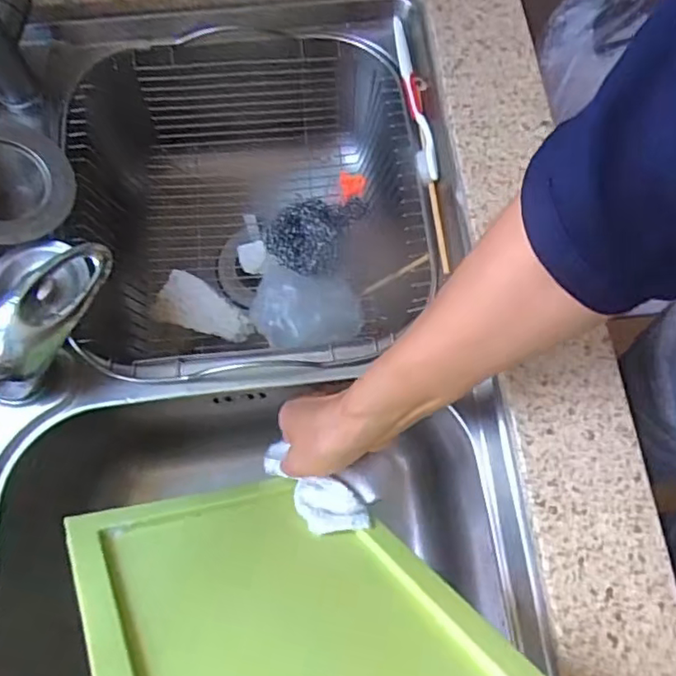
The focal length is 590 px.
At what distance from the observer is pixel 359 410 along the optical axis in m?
0.402

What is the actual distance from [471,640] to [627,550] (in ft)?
0.456

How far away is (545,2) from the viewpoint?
1374 mm

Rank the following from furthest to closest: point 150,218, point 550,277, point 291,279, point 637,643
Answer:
point 150,218
point 291,279
point 637,643
point 550,277

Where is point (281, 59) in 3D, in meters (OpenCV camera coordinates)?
(-0.056, -0.278, 0.593)

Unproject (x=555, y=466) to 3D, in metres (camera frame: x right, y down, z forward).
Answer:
(0.156, 0.092, 0.428)

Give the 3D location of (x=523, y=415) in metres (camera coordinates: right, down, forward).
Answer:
(0.137, 0.057, 0.437)

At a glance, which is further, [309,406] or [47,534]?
[47,534]

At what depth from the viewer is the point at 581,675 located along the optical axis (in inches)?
15.23

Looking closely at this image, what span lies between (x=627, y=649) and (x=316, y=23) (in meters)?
0.588

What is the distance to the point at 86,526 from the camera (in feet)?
1.432

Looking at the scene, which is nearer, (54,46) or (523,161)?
(523,161)

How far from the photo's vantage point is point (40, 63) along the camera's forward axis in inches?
22.53

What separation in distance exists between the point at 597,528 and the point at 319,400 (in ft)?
0.715

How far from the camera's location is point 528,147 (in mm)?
510

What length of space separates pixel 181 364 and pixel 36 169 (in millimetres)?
210

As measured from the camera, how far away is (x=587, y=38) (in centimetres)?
57.6

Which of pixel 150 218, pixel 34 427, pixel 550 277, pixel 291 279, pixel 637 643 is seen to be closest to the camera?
pixel 550 277

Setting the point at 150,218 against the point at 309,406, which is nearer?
the point at 309,406

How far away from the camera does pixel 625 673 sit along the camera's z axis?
389mm

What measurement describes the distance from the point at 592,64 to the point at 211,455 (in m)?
0.538

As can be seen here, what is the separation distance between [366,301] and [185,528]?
286 millimetres

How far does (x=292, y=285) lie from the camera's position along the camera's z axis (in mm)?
541
